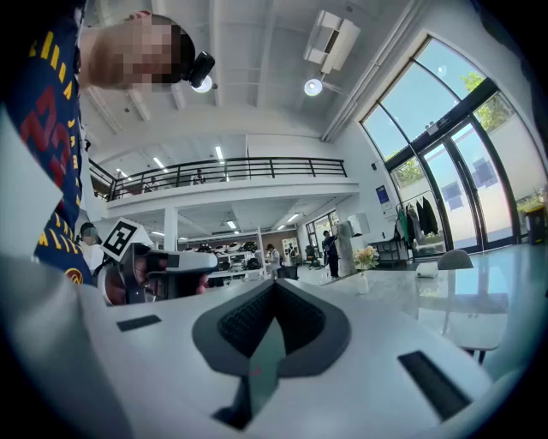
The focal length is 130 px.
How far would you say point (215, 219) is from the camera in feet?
16.444

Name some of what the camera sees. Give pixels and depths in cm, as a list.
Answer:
- flowers (366, 255): 70.8 cm

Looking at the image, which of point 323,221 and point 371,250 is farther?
point 323,221

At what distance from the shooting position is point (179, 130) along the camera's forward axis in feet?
11.811

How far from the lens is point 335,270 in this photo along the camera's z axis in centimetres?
418.2

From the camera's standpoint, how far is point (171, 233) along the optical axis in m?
2.550

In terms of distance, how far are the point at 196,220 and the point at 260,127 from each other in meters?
4.397

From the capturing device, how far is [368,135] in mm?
3257

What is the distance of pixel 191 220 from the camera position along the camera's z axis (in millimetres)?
4743

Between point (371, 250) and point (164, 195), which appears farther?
point (164, 195)

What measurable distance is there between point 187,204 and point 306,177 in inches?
135.53

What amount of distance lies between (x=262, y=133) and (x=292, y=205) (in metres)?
2.831

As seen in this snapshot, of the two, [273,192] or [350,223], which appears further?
[350,223]

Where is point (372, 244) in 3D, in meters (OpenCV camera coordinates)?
(2.908, 0.869, 3.225)

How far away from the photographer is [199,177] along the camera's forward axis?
356.6 centimetres

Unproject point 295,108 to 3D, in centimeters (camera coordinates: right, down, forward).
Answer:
(84.1, -418.5, 417.6)

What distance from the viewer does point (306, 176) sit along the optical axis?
12.777 feet

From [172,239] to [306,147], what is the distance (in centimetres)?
503.3
